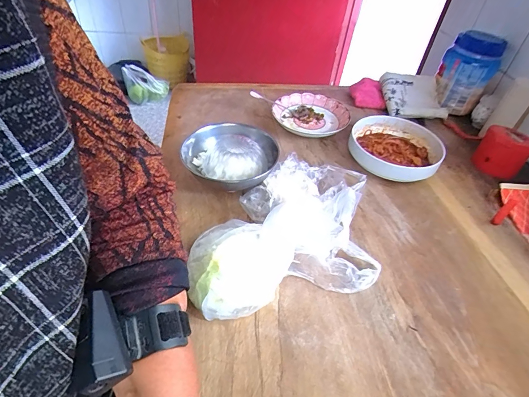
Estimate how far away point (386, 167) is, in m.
0.743
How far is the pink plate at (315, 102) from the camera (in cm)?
87.7
